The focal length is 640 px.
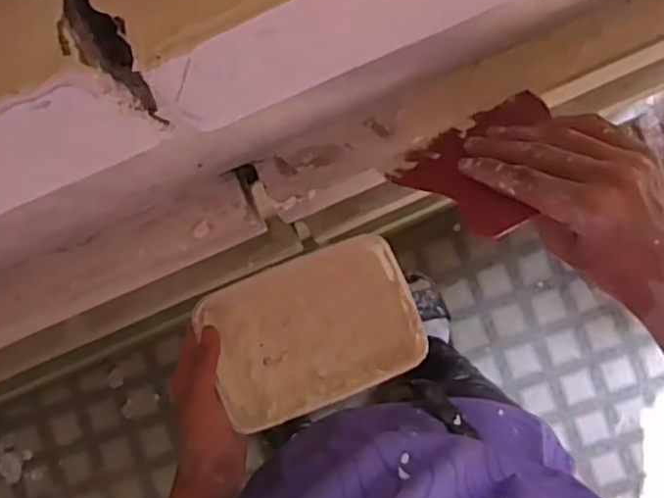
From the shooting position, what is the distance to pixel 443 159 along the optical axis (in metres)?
0.42

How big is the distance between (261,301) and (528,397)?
3.819ft

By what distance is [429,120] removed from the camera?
0.46m

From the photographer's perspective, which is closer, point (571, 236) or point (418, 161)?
point (571, 236)

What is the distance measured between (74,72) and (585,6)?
1.176 feet

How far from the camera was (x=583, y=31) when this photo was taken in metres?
0.45

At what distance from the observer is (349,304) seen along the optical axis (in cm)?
53.3

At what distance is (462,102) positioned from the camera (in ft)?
1.50

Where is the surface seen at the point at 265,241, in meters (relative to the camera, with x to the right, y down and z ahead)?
(-0.076, -0.008, 0.736)

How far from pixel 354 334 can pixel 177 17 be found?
1.238ft

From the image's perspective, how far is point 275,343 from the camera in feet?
1.76

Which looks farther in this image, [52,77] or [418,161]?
[418,161]

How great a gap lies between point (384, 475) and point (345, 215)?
0.33 m

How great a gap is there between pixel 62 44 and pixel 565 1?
0.33m

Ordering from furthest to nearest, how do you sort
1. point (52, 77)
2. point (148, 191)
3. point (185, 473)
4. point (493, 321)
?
point (493, 321), point (185, 473), point (148, 191), point (52, 77)

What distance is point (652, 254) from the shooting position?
1.191 feet

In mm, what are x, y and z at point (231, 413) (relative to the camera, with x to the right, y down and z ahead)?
(-79, 130, 506)

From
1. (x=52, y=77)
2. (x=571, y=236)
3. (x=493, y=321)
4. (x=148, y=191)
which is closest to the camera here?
(x=52, y=77)

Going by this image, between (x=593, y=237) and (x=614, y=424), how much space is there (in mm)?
1317

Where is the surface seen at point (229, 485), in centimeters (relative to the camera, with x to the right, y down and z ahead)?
(-8.0, 18.6, 50.2)

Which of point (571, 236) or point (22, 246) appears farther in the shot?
point (22, 246)

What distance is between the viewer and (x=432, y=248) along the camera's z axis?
5.117 feet

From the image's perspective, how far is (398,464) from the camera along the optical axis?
0.48 meters
